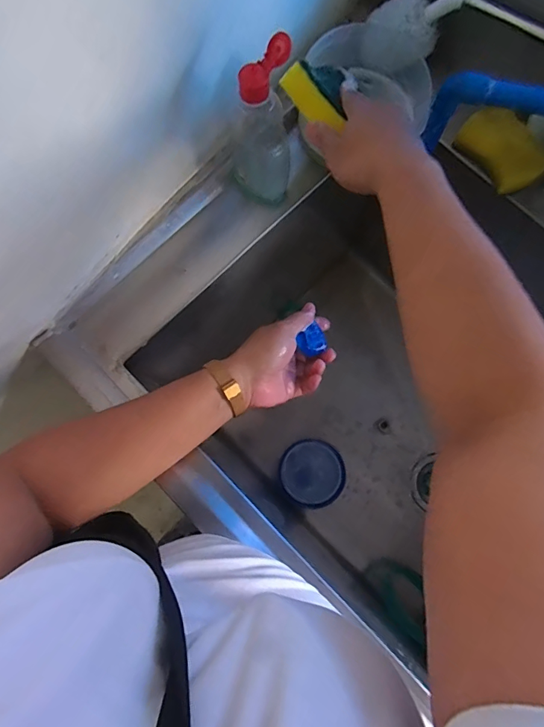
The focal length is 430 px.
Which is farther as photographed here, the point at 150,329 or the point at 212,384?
the point at 150,329

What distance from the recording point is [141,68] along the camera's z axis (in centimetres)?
35.9

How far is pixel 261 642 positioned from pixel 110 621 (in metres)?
0.075

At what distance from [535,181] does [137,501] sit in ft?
3.616

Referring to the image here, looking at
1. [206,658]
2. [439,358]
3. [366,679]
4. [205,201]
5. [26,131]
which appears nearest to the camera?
[366,679]

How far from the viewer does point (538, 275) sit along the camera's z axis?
0.773 metres

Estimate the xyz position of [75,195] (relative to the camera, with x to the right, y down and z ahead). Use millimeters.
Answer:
(-179, -152, 391)

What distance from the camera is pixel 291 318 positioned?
1.475 feet

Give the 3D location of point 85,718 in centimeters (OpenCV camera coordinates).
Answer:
(-7.6, 14.5, 17.5)

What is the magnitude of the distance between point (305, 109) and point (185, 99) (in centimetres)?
11.7

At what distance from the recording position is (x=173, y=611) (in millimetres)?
265

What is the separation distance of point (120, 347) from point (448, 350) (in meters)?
0.350

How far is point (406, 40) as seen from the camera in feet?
1.609

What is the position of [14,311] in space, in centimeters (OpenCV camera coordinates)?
(-24.9, -5.1, 41.7)

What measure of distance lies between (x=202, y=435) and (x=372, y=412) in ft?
1.604

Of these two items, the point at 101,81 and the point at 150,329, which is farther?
the point at 150,329

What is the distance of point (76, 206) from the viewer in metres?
0.400

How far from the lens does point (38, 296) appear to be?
16.99 inches

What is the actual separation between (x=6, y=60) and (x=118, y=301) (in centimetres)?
24.4

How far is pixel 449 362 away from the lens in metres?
0.253

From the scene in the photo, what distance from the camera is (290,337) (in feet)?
1.437

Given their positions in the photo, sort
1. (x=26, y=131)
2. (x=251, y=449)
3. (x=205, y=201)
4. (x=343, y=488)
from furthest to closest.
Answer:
(x=251, y=449)
(x=343, y=488)
(x=205, y=201)
(x=26, y=131)

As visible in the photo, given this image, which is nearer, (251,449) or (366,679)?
(366,679)
